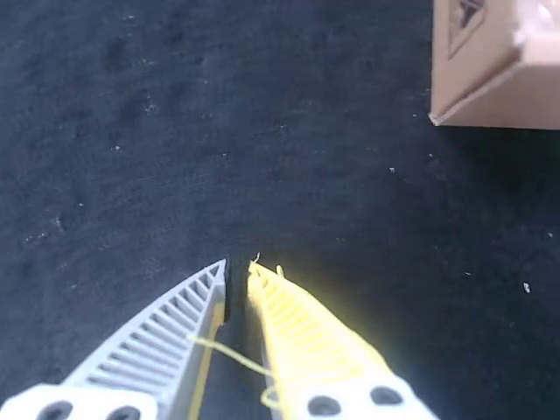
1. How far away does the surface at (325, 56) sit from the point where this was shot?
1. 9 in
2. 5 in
2
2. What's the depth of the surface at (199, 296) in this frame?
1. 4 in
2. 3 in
1
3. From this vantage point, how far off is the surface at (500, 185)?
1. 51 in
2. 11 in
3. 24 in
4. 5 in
4
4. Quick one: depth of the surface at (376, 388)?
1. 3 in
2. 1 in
1
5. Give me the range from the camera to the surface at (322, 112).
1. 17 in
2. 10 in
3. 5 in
3
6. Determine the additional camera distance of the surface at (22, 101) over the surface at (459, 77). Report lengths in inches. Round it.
1 in
